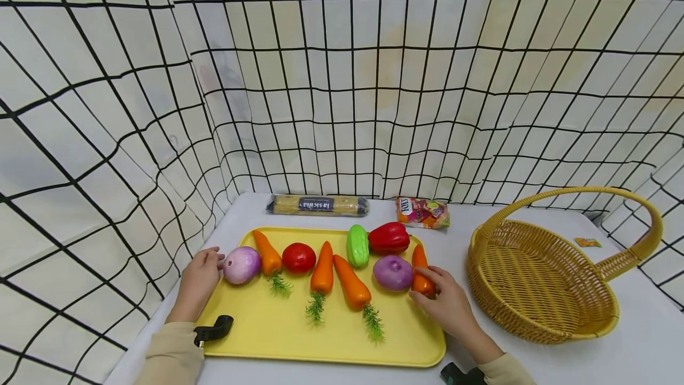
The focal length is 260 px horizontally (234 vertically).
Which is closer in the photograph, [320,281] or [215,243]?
[320,281]

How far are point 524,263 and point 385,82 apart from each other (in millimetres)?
543

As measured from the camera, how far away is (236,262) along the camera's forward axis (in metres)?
0.49

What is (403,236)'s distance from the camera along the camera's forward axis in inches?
22.71

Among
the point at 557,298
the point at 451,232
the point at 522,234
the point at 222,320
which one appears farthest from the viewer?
the point at 451,232

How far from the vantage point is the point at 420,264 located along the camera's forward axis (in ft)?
1.82

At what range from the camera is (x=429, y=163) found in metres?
0.70

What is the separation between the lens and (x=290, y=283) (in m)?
0.51

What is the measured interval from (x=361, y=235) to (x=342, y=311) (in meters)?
0.17

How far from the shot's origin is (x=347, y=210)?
686 millimetres

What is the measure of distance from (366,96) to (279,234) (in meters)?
0.41

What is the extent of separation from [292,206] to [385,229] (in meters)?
0.26

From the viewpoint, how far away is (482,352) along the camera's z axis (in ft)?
1.22

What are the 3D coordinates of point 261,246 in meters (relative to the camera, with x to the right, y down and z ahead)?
(-0.200, 0.131, 0.566)

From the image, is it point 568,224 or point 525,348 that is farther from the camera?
point 568,224

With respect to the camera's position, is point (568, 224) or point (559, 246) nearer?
point (559, 246)

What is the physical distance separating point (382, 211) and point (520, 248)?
1.119 ft

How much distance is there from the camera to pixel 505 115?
0.57 m

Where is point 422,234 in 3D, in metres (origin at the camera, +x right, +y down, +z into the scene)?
(0.176, 0.120, 0.663)

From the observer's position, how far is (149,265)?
1.431ft

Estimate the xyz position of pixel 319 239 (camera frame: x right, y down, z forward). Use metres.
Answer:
(-0.081, 0.123, 0.616)

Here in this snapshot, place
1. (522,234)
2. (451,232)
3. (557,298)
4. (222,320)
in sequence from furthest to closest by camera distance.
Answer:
(451,232) > (522,234) > (557,298) > (222,320)

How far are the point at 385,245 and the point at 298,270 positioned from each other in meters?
0.19
